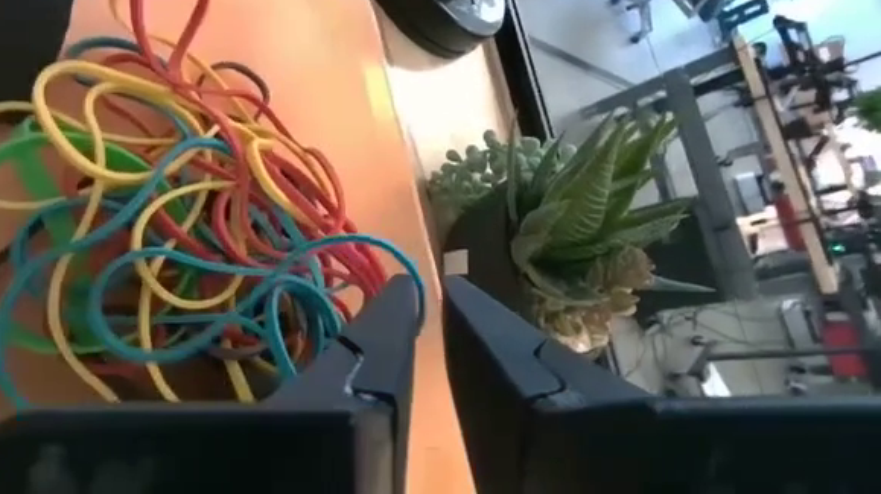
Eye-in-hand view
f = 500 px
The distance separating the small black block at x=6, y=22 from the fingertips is 12cm.
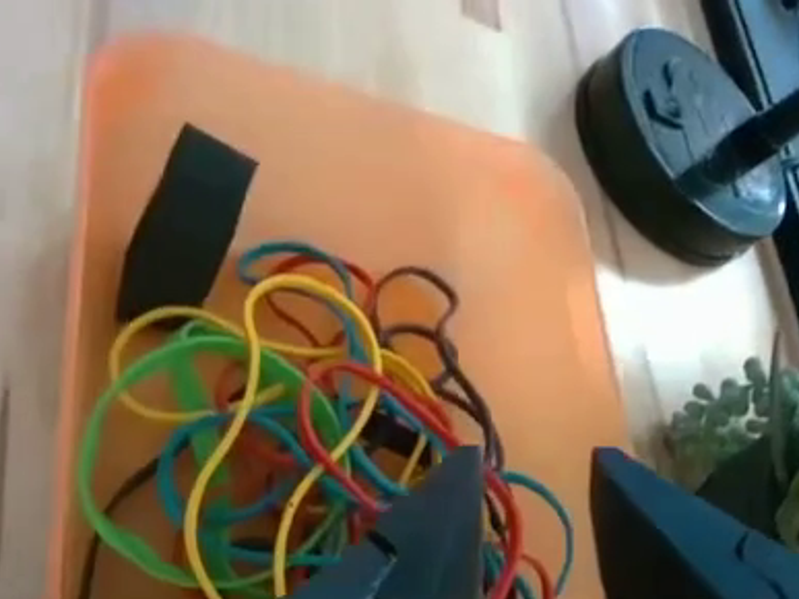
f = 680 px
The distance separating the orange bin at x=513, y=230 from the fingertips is 12cm.
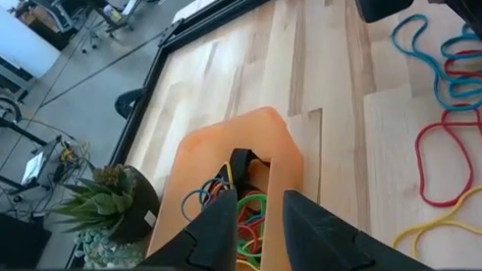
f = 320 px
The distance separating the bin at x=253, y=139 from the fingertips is 22cm.
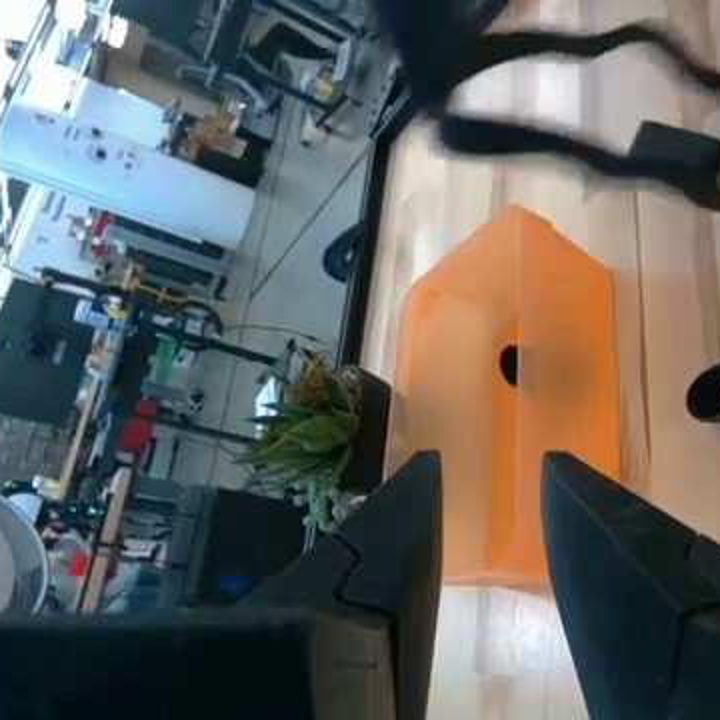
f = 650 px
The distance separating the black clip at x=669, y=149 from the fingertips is 26cm.
